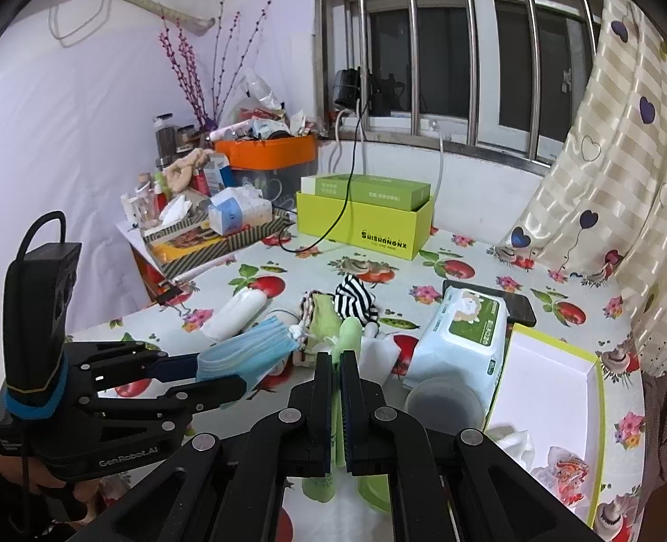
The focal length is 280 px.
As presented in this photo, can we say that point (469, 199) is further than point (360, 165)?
No

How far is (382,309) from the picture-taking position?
0.39 metres

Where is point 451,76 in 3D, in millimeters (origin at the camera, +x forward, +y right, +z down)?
(542, 306, -512)

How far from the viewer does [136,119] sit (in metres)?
0.77

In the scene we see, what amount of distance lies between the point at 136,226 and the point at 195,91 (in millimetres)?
531

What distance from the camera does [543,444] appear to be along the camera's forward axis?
183mm

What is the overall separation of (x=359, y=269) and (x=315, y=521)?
0.40 meters

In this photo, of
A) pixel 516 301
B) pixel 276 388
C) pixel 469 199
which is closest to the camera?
pixel 276 388

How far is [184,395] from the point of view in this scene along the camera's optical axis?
132 millimetres

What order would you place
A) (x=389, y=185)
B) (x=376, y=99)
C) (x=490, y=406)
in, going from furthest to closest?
(x=376, y=99), (x=389, y=185), (x=490, y=406)

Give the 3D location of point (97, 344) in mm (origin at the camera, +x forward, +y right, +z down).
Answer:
(151, -183, 53)

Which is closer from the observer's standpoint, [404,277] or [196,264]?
[404,277]

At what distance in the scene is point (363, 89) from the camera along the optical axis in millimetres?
605

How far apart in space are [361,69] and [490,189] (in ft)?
1.44

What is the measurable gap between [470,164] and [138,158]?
1153 mm

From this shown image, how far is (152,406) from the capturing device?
112 millimetres

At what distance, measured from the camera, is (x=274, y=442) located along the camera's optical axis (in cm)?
6.3

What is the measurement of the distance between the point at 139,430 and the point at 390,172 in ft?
2.29

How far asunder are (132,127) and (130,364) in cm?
111.3

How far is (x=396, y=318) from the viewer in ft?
1.23

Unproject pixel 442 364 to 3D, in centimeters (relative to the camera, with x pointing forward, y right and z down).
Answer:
(23.9, 10.5, 8.8)

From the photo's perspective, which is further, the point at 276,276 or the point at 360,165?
the point at 360,165

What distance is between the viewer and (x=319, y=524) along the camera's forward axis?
0.500 feet
